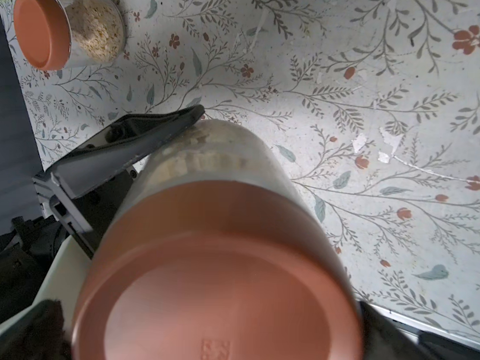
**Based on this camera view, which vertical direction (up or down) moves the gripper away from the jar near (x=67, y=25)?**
down

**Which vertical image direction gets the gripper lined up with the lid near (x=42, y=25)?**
up

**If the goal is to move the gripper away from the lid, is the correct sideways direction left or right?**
right

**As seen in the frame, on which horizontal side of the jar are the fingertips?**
right

